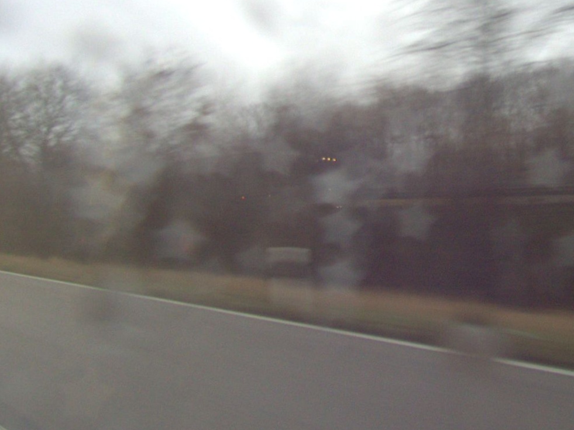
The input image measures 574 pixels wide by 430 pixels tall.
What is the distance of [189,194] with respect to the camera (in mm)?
18918

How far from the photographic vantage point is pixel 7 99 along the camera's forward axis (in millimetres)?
41346

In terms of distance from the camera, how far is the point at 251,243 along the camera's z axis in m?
16.9

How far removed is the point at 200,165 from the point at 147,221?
319 cm

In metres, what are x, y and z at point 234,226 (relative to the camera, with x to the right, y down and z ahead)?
(-1.42, 0.32, 16.98)

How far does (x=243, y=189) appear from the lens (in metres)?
16.5

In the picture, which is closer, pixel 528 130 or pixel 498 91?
pixel 528 130

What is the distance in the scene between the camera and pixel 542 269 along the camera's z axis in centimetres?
1003

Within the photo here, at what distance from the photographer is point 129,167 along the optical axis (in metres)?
25.8

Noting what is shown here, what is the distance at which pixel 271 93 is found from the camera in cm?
2454

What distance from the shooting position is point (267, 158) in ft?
52.0

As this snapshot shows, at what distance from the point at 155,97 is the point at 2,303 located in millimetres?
13164

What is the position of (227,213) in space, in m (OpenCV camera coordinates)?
(-1.62, -0.05, 17.01)

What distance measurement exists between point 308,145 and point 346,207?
4816 mm

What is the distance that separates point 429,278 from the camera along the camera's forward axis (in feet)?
40.9

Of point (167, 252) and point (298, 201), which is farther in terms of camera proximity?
point (167, 252)

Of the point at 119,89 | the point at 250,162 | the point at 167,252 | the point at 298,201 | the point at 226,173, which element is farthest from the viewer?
the point at 119,89

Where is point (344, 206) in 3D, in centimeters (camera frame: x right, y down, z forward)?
(145, -21, 1455)

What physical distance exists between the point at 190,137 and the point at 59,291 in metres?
10.4

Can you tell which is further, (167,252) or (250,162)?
(167,252)

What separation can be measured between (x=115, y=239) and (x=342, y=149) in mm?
9789

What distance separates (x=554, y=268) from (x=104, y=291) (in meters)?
8.81

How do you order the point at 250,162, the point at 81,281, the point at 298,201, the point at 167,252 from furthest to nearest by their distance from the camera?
1. the point at 167,252
2. the point at 250,162
3. the point at 298,201
4. the point at 81,281
